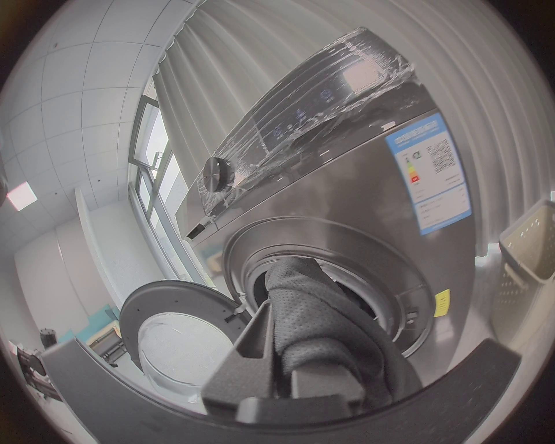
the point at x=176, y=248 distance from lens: 2.25 m
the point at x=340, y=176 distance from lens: 0.15 m
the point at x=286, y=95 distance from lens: 0.14 m
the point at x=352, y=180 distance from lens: 0.15 m
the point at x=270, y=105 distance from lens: 0.16 m
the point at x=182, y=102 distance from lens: 0.90 m
